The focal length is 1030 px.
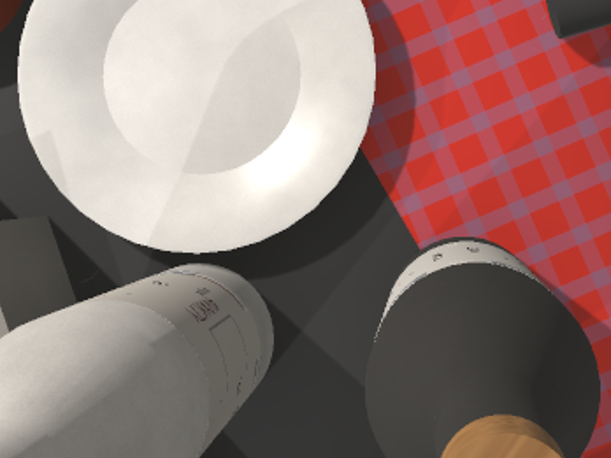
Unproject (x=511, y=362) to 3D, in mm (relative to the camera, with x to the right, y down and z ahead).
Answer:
(58, 37, 288)

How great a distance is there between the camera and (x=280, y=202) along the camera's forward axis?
0.513 meters

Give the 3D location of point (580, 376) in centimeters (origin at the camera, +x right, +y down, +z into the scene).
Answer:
(8.4, 4.5, 31.3)

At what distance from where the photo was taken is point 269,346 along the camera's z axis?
0.518 meters

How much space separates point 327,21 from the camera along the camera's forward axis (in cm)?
50.8

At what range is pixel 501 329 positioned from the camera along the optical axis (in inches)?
11.92

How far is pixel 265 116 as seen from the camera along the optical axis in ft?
1.713

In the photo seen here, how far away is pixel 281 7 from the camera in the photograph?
0.517 meters

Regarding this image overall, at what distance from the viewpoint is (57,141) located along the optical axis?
0.525m

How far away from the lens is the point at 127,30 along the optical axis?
528 millimetres

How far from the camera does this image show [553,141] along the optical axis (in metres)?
0.510

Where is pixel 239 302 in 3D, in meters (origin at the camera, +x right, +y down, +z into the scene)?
(-0.030, 0.034, 0.485)
